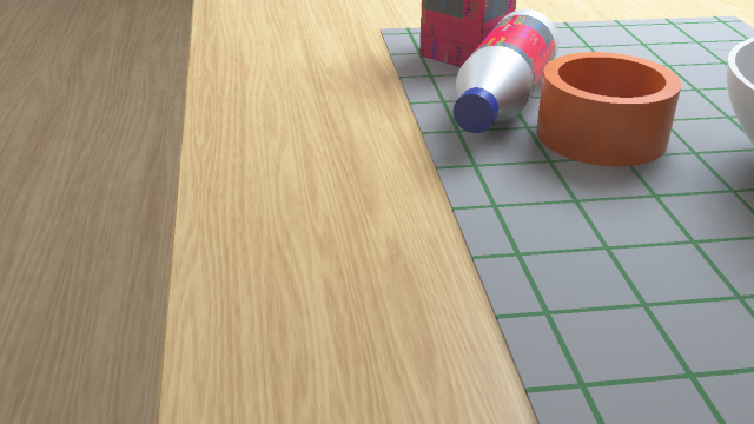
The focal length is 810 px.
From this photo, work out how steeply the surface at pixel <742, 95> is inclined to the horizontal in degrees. 79 degrees.
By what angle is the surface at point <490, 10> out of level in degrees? 90 degrees.
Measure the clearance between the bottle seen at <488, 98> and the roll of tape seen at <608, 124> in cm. 0.7 cm.
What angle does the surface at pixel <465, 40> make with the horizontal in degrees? 90 degrees.
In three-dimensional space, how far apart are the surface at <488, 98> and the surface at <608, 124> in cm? 8.4 cm.
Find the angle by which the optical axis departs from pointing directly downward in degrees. 58 degrees.
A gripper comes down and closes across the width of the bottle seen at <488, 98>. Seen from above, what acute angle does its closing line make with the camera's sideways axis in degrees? 22 degrees.
